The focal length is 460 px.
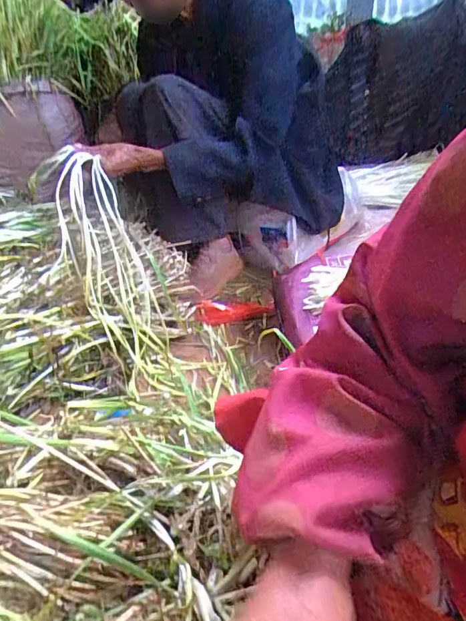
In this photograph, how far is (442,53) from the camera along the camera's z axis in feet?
5.96

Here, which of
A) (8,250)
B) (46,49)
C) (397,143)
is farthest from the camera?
(397,143)

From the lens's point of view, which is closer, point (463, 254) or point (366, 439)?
point (463, 254)

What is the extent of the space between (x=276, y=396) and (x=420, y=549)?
0.14 metres

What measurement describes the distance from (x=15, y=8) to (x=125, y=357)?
926mm

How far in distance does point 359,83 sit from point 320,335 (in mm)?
1818

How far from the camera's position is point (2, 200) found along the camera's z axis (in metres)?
1.36

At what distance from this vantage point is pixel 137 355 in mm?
930

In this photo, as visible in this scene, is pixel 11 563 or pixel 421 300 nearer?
pixel 421 300

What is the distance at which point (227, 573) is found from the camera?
1.437ft

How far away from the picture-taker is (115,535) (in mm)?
477

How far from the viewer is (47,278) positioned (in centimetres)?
83.7

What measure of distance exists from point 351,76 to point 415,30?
289 millimetres

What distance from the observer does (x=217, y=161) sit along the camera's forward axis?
108.9 cm

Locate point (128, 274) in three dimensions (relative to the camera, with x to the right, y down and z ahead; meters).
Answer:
(-0.210, -0.073, 0.934)

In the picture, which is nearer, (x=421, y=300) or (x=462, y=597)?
(x=421, y=300)

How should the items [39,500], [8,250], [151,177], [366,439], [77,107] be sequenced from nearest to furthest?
[366,439] < [39,500] < [8,250] < [151,177] < [77,107]

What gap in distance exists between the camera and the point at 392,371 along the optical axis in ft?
1.00

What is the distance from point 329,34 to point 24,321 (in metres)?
1.70

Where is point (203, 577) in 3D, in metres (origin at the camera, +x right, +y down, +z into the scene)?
(-0.029, 0.258, 0.449)

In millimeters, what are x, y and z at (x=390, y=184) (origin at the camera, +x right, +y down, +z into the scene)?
(559, -446, 1646)

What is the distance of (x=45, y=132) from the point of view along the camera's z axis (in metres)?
1.41

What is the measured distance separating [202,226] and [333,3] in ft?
4.22
